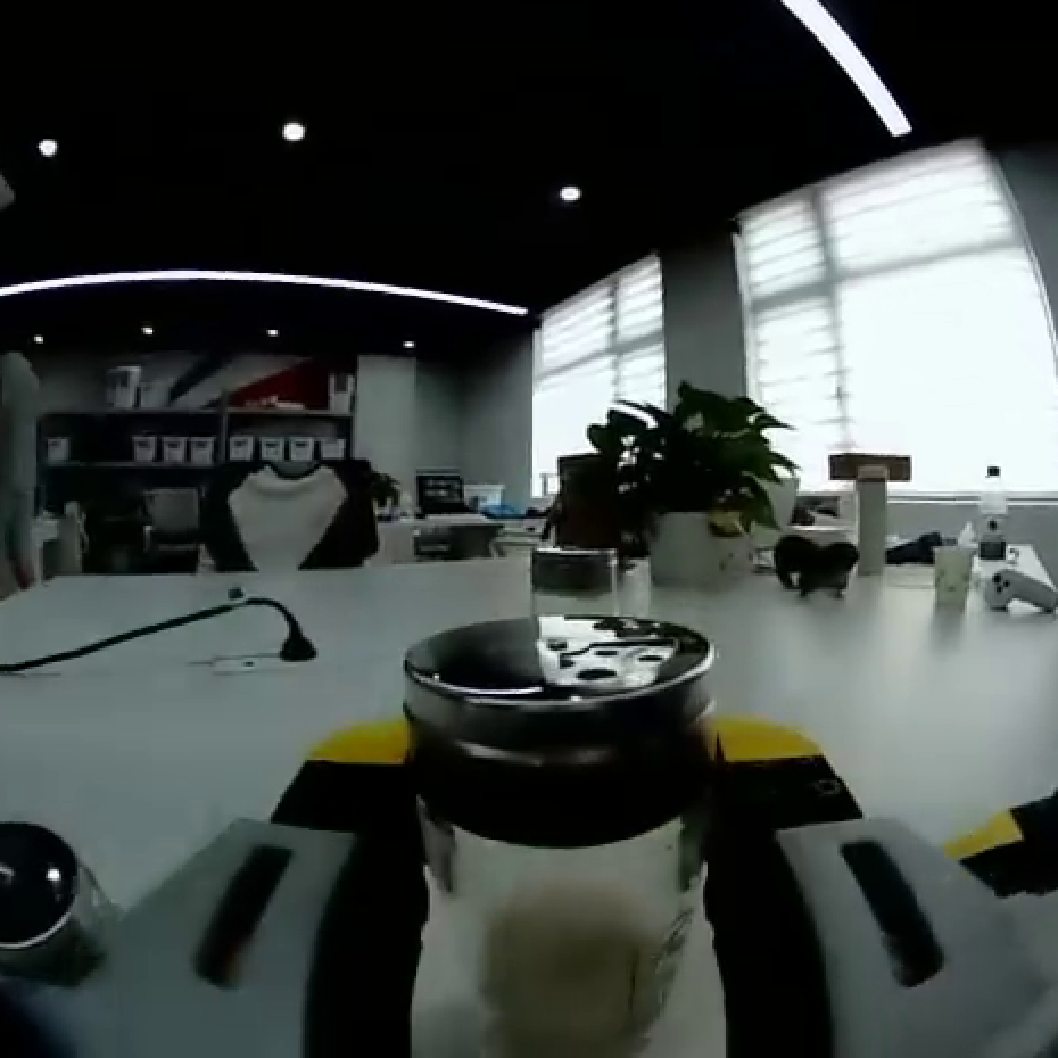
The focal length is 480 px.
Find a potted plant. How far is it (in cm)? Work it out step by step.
Location: (692, 467)
Opposite edges: (619, 511), (779, 453)
Apparent size = sqrt((779 - 619)**2 + (511 - 453)**2) = 170 px
True size ~ 31.7 cm
Depth = focal length * true size / apparent size = 480 * 31.7 / 170 = 89.5 cm
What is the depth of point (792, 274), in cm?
219.1
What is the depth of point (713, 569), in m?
0.790
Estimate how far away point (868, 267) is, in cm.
181.7
